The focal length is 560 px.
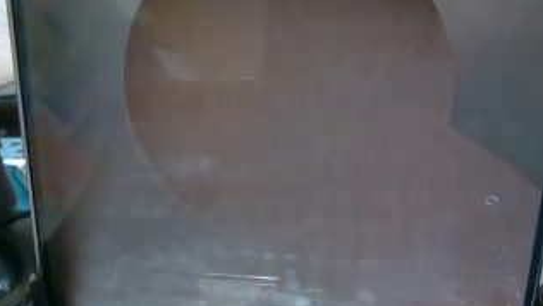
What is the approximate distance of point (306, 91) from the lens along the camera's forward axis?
77mm

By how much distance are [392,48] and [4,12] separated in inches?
13.10

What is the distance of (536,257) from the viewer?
0.268ft

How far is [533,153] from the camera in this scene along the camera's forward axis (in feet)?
0.253

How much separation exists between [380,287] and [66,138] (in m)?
0.051

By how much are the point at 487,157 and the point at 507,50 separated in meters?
0.015

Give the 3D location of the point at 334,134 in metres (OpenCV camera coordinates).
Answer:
(0.009, -0.003, 0.078)

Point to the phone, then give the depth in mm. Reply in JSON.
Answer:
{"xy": [296, 150], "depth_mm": 79}

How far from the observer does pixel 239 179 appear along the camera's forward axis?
8.0cm

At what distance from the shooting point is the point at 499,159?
0.255 feet

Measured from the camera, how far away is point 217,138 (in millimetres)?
79

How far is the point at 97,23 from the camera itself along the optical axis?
7.5 centimetres

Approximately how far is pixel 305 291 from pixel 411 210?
0.020m

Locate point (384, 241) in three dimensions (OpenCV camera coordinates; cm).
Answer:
(1.7, 1.3, 8.3)

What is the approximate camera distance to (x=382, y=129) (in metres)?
0.078
